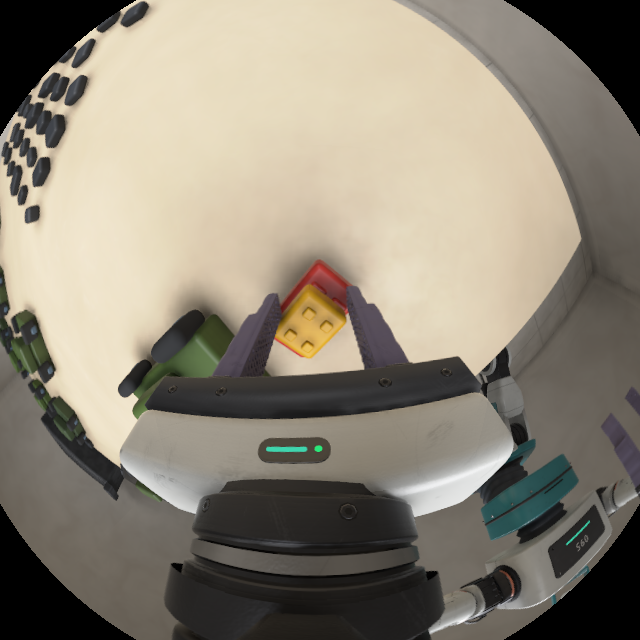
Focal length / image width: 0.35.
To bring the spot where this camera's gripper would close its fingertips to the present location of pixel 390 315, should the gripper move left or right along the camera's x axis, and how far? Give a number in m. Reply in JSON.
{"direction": "right", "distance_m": 0.092}

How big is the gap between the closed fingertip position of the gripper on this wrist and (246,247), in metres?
0.099

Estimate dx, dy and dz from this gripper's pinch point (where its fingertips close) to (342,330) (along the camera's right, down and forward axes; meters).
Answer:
(0.034, 0.030, 0.064)

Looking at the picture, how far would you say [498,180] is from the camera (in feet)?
0.580

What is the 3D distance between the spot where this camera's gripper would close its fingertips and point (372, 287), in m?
0.079

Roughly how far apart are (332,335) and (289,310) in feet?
0.153

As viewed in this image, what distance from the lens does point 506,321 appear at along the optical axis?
0.264 meters

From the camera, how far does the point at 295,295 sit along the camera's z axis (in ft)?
0.724

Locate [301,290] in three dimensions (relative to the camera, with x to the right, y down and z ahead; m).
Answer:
(-0.018, -0.028, 0.211)

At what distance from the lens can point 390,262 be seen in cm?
23.3

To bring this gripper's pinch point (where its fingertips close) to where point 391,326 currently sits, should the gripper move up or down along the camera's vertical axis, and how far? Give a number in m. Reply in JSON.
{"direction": "down", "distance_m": 0.026}

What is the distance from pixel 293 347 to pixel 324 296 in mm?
58

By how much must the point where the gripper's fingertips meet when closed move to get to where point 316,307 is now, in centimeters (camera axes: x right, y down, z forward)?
(0.3, 0.7, -1.2)

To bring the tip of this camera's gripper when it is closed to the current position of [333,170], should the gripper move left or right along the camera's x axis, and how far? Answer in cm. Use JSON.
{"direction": "right", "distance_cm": 2.0}

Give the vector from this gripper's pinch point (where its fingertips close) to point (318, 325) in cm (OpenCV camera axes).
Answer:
(0.5, 2.3, -0.4)

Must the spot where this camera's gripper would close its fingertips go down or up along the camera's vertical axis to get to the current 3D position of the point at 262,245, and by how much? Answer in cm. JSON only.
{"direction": "up", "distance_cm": 6.3}

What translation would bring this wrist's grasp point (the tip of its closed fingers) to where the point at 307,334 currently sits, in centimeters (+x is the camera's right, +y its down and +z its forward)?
(-0.5, 3.1, 0.0)

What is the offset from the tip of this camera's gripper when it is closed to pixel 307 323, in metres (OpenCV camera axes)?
(-0.005, 0.021, -0.005)

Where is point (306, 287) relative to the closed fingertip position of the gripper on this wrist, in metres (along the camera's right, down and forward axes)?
(-0.006, -0.012, -0.006)

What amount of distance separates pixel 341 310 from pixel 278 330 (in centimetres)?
6.3
